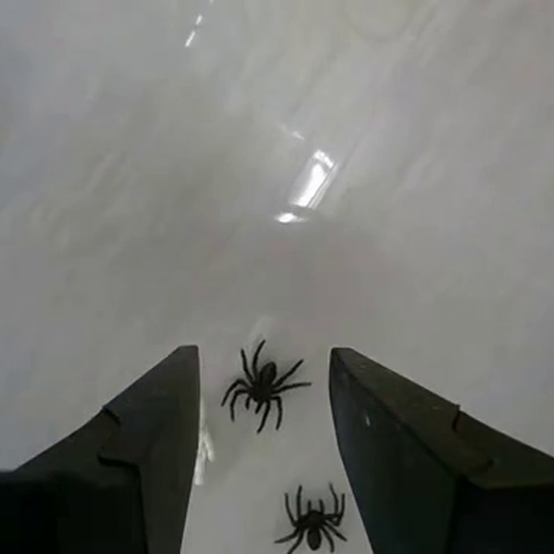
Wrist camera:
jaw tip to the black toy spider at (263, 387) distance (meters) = 0.085
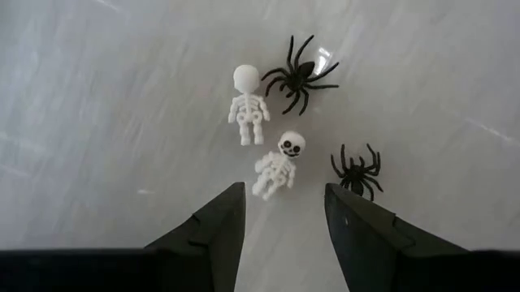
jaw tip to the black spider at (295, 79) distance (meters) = 0.051
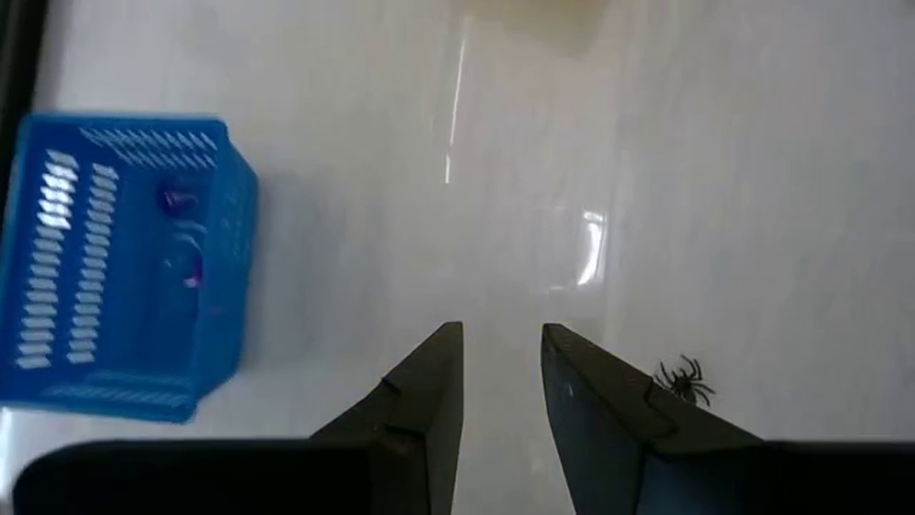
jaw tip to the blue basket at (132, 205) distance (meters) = 0.286
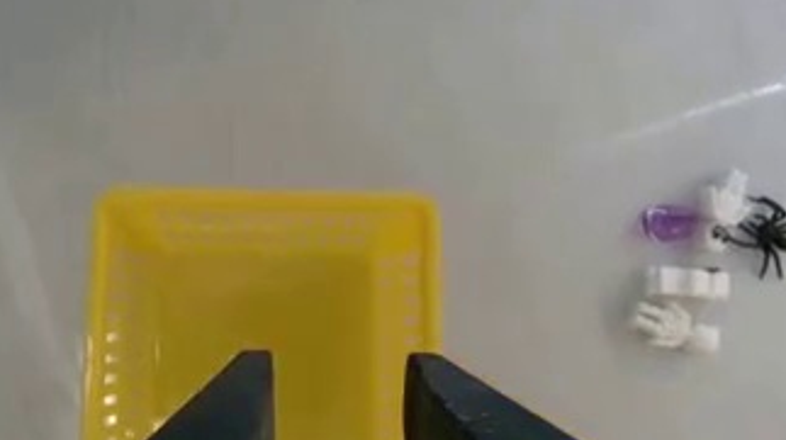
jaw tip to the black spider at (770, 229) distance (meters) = 0.285
